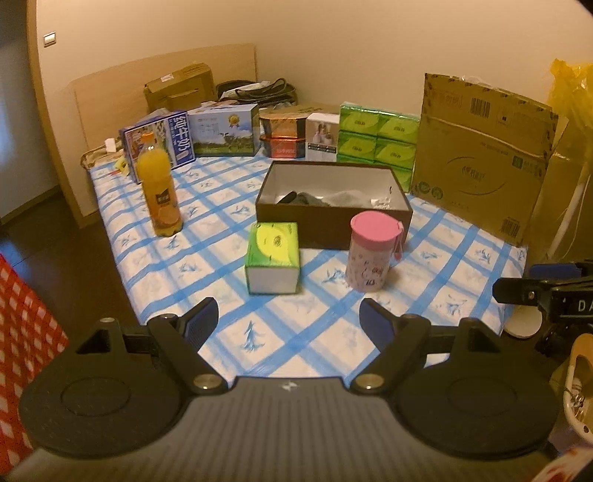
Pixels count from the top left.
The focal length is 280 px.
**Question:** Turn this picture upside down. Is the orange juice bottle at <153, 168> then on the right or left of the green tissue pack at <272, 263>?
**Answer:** right

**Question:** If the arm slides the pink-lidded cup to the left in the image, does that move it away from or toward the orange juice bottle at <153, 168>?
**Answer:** toward

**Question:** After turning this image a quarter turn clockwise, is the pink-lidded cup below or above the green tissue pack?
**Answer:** below

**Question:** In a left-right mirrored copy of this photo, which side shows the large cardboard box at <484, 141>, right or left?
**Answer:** left

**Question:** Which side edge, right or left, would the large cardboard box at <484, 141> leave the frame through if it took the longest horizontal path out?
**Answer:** left

